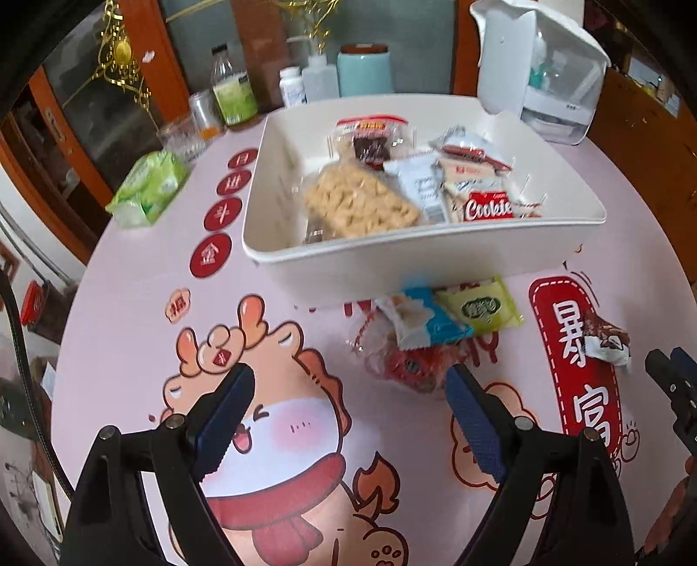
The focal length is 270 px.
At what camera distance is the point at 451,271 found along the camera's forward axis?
0.630ft

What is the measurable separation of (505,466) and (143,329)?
314 mm

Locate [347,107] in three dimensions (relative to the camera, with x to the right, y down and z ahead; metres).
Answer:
(0.001, -0.226, 0.266)

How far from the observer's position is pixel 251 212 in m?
0.168

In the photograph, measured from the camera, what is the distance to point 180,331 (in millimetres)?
222

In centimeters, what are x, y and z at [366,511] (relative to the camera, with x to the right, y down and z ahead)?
(1.4, 14.9, 14.1)

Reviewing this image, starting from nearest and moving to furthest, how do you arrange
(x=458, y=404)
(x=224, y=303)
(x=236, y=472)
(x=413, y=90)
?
1. (x=458, y=404)
2. (x=236, y=472)
3. (x=224, y=303)
4. (x=413, y=90)

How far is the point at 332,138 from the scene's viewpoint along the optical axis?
11.85 inches

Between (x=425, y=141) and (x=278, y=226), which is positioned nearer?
(x=278, y=226)

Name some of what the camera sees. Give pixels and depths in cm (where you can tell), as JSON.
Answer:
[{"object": "blue packet", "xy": [425, 319], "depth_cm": 16.3}, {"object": "green packet", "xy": [479, 306], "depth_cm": 19.2}, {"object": "white bin", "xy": [392, 261], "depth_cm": 16.7}, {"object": "clear red-printed packet", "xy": [405, 366]}]

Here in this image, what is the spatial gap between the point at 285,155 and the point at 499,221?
0.264 metres

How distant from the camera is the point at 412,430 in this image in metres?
0.168

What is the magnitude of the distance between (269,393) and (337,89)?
0.470 meters

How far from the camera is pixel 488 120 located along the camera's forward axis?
10.93 inches

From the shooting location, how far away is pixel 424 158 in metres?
0.224

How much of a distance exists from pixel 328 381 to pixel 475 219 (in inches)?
7.00

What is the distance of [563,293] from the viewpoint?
0.670ft

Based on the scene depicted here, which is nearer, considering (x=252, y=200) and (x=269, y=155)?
(x=252, y=200)
